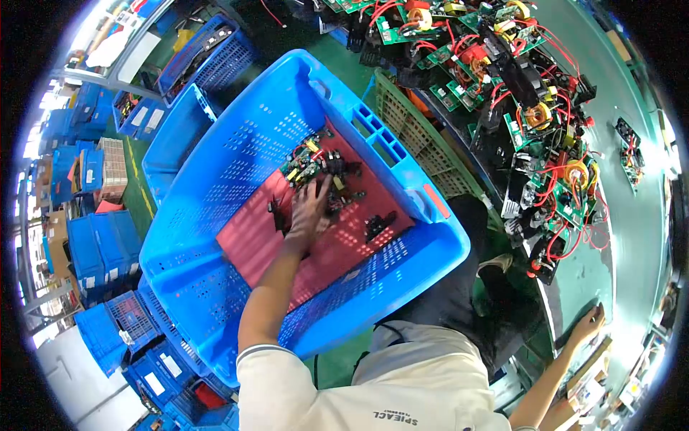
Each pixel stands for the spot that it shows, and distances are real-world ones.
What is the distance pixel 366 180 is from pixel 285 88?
0.289m

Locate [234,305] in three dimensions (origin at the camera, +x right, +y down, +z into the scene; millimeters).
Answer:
(-328, 212, 533)

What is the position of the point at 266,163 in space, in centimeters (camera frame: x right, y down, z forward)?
(-20.5, -16.2, 49.4)

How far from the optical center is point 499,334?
44.0 centimetres

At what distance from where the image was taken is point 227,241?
607mm

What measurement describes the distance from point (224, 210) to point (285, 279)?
29.6cm

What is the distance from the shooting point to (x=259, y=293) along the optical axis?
340 mm

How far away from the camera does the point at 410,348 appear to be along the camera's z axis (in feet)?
1.229

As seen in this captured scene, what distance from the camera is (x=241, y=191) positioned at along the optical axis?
1.698 ft

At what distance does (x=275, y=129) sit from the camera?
15.74 inches

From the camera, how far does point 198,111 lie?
688 mm

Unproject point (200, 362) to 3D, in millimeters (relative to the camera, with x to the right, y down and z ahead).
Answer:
(-349, 308, 354)

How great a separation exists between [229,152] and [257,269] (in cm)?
39.7

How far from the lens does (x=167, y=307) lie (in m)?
0.368

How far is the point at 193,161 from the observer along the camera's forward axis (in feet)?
0.978

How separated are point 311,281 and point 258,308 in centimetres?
27.5
